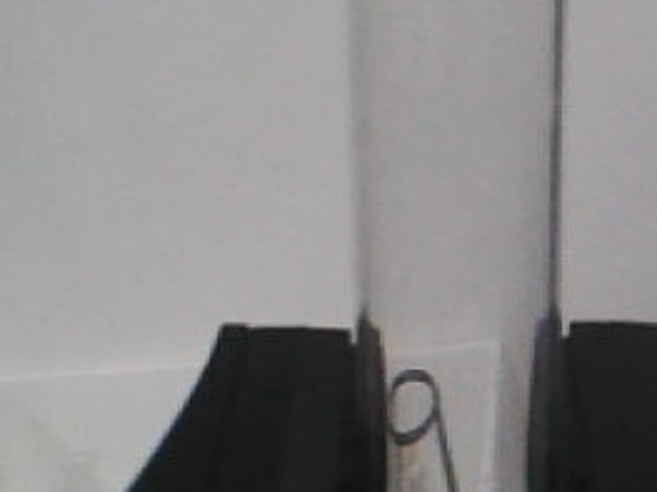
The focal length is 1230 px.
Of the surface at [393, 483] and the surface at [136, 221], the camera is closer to the surface at [393, 483].
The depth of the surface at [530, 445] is 10.2 centimetres.
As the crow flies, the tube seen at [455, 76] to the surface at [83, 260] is 63.9 centimetres.
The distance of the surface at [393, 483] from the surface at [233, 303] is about 61.0 centimetres.
